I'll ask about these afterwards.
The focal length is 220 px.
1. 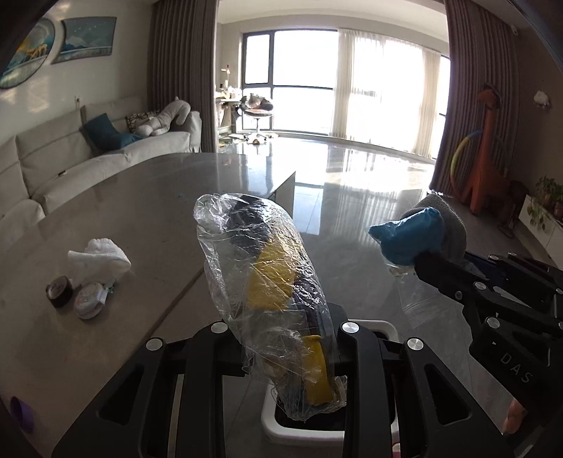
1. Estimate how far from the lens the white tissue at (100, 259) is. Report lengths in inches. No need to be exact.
8 in
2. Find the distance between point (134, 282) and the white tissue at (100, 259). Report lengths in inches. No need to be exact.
2 in
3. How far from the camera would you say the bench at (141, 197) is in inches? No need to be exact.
17 in
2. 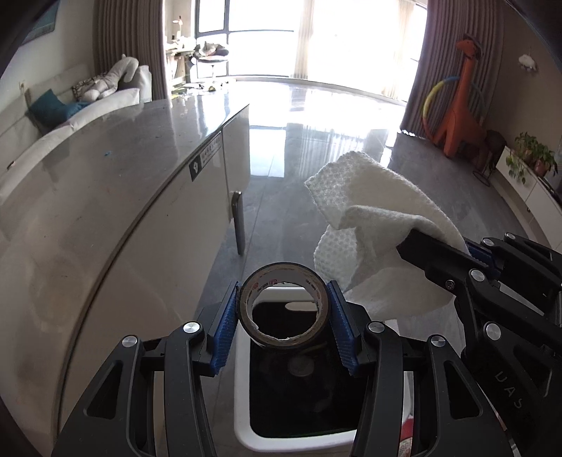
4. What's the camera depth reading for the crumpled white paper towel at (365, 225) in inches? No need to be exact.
4 in
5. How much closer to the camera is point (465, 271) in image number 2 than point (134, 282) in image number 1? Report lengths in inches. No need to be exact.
6 in
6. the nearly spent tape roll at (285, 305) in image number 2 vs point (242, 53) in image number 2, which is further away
Point (242, 53) in image number 2
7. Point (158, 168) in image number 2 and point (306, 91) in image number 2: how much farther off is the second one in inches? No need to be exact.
88 in
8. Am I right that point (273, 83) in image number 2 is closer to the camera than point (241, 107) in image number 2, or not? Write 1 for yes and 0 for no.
0
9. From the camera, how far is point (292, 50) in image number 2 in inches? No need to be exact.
98 in
